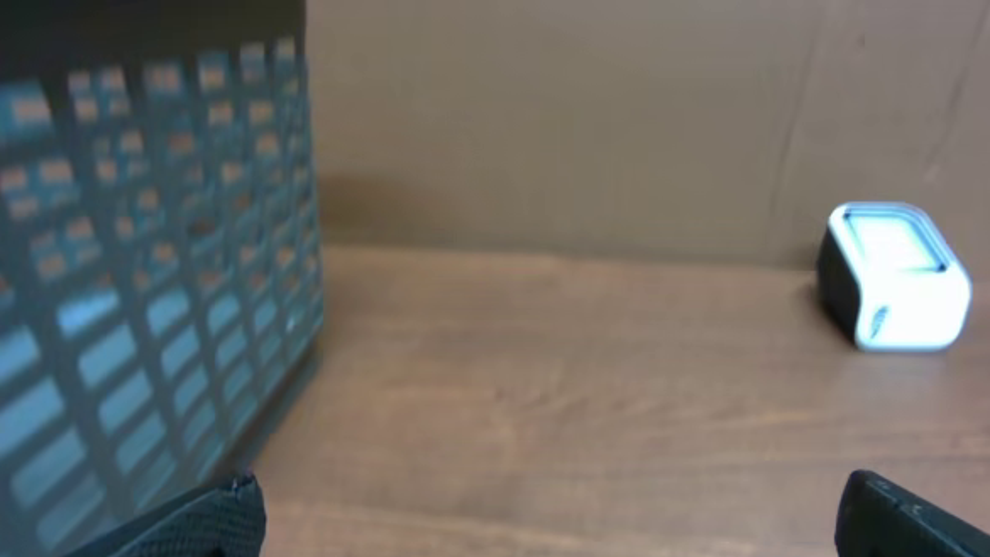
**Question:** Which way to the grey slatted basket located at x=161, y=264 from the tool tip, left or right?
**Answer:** Should be left.

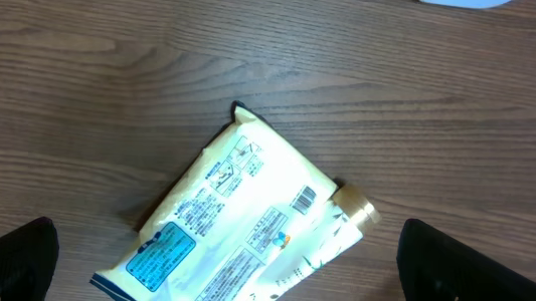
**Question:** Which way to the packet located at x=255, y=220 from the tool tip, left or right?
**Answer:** Should be right.

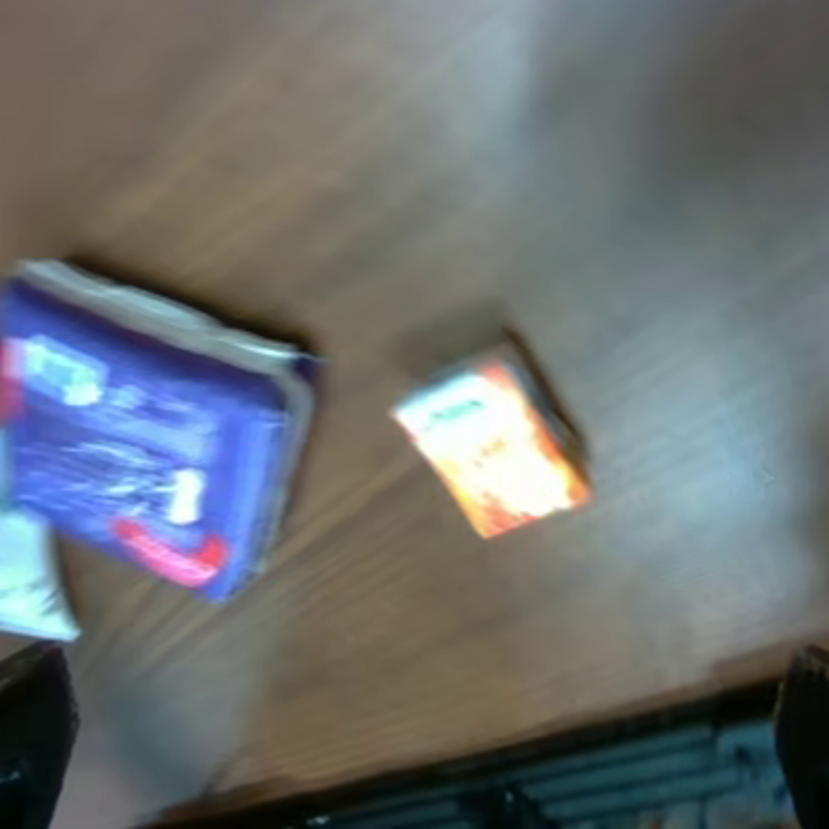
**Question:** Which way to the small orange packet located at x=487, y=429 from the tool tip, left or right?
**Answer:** Should be right.

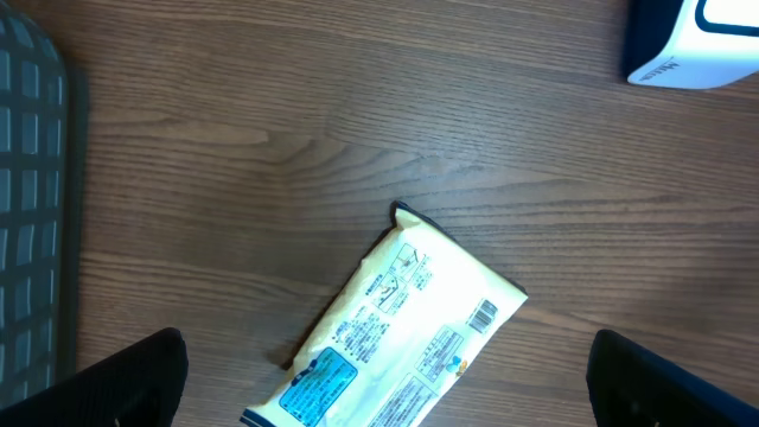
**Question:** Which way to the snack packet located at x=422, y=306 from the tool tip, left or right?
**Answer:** Should be right.

